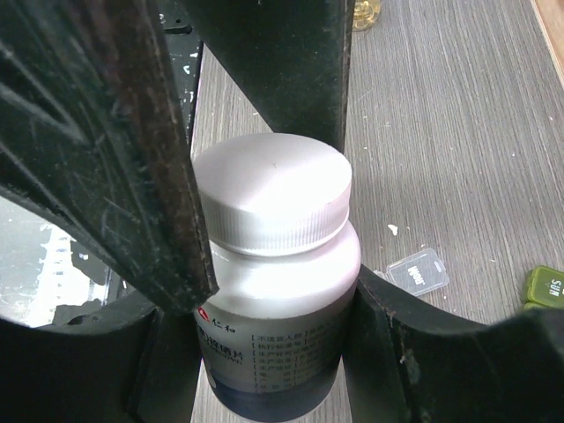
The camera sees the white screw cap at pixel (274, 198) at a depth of 3.0 inches.
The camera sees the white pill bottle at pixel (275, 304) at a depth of 3.3 inches.
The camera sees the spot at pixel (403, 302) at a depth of 3.4 inches.
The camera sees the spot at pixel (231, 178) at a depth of 3.2 inches.
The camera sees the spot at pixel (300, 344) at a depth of 3.7 inches.
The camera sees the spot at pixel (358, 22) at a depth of 14.5 inches.
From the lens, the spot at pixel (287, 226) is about 3.0 inches away.
